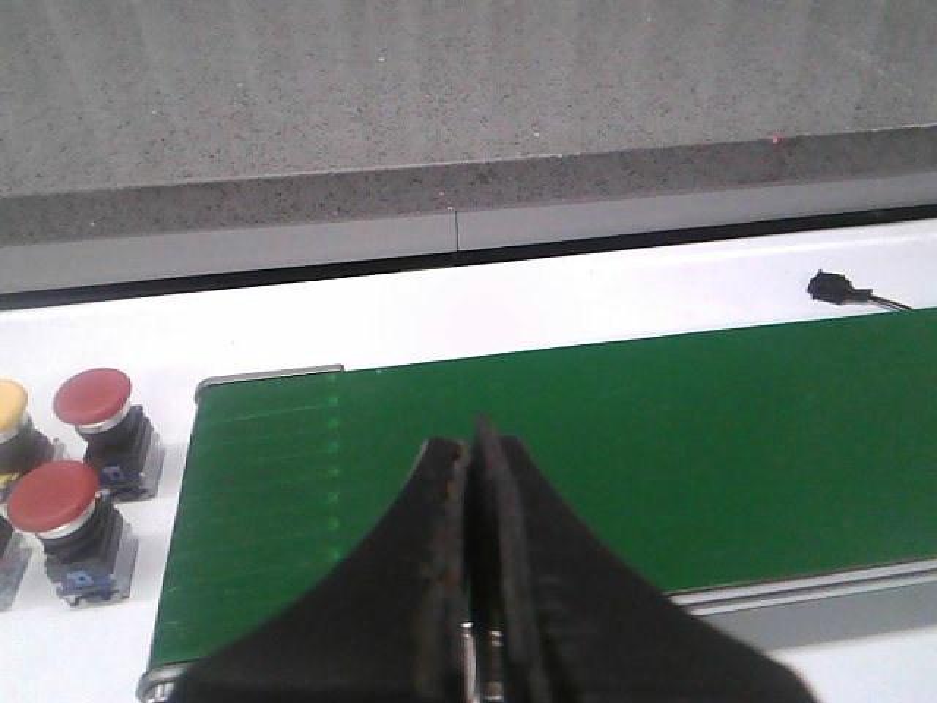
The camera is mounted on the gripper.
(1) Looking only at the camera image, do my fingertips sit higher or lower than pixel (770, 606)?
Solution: Higher.
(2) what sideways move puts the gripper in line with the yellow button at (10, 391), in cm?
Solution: Left by 23.7 cm.
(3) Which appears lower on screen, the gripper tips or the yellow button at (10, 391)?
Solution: The gripper tips.
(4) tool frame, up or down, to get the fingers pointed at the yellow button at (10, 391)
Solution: Down.
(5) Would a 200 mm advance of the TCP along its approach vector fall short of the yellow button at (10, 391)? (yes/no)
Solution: Yes.
